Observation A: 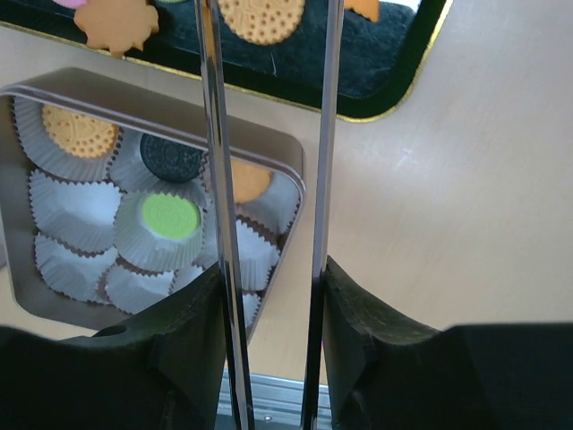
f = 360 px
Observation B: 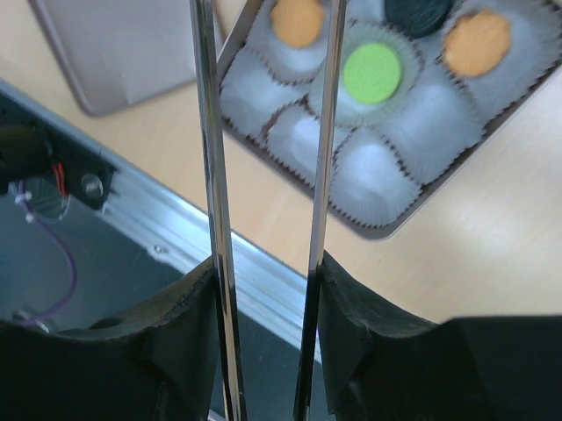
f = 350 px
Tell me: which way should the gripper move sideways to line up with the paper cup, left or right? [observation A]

left

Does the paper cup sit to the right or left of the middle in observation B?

right

